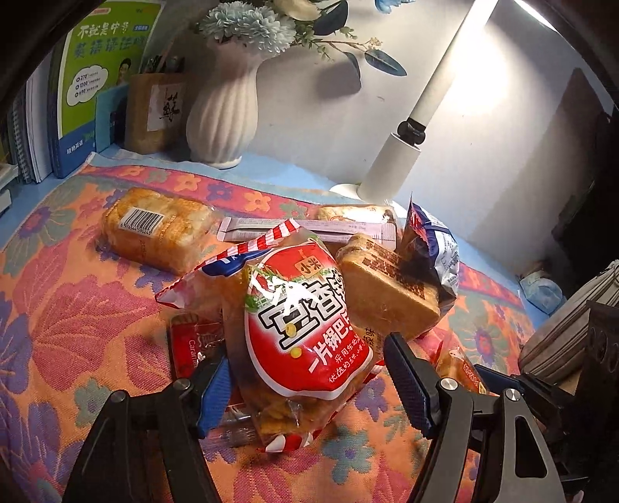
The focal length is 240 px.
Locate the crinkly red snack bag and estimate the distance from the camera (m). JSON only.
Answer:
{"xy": [305, 329], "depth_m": 0.090}

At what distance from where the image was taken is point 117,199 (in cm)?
16.3

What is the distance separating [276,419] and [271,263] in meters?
0.07

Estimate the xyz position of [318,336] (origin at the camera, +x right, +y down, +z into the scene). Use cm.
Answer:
(0.3, 2.4, 9.1)

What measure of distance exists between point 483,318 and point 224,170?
39.1cm

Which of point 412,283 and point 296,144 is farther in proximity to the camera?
point 296,144

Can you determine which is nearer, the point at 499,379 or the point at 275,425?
the point at 275,425

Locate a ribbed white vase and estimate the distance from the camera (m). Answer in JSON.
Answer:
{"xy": [224, 108], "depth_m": 0.210}

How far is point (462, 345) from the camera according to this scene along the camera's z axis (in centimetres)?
20.2

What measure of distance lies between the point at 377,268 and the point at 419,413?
0.296 ft

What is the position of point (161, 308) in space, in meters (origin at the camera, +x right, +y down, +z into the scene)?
(-0.094, 0.022, 0.127)

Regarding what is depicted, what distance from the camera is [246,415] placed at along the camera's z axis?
0.10m

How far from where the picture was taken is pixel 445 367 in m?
0.14

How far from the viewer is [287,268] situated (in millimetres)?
102

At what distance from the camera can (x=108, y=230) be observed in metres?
0.12

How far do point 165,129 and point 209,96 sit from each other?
102 mm

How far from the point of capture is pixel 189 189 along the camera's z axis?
202mm

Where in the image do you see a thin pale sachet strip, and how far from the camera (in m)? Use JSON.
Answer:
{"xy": [361, 231], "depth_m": 0.170}

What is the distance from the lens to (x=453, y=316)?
0.734ft

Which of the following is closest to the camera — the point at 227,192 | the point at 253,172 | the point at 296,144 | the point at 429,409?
the point at 429,409
